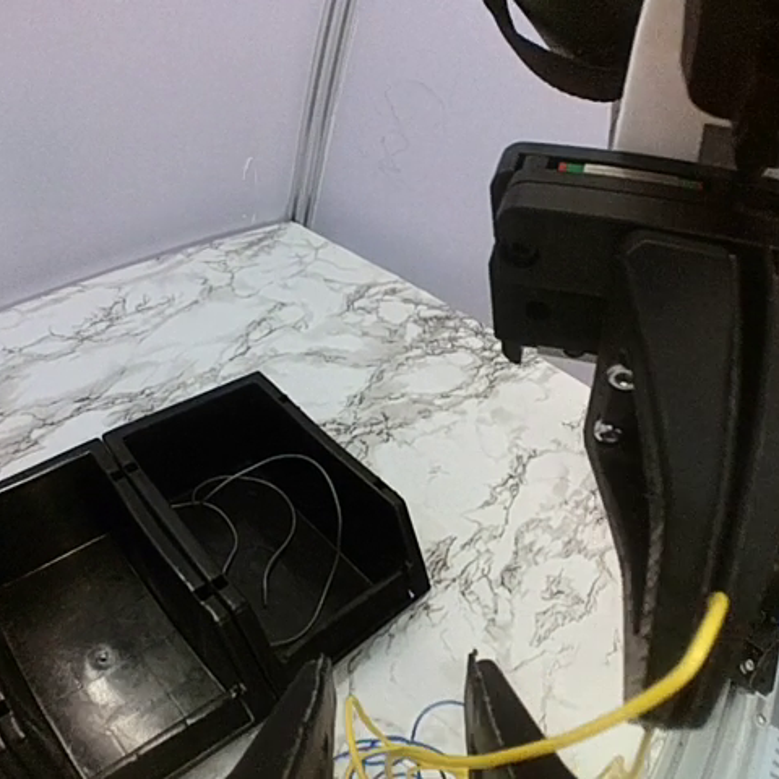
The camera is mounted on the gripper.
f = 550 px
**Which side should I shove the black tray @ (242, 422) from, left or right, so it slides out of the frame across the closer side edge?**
right

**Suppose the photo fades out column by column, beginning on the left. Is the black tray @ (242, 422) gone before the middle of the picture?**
yes

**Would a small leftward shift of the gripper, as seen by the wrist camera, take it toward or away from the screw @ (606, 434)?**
away from

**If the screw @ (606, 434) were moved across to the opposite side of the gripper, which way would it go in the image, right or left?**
left

